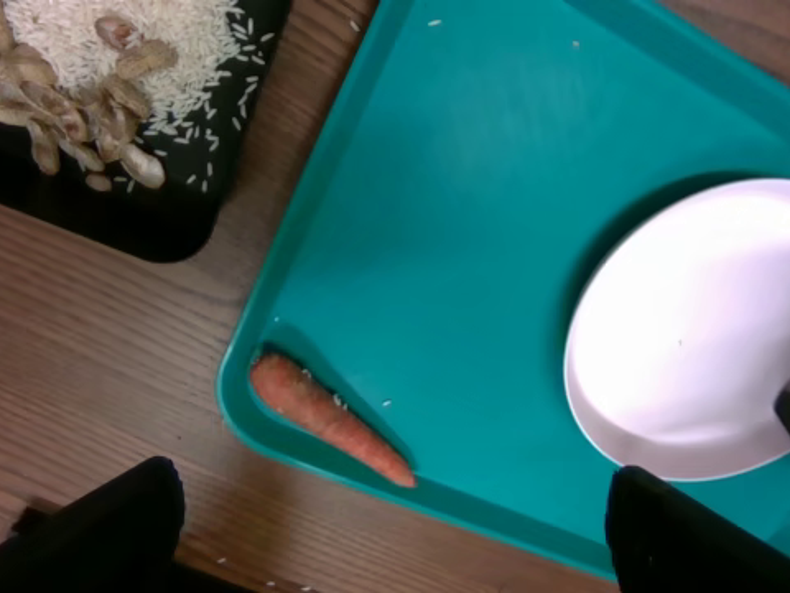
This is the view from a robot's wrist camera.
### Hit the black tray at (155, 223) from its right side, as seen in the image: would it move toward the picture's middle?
no

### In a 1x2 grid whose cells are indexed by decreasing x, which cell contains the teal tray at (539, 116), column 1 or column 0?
column 0

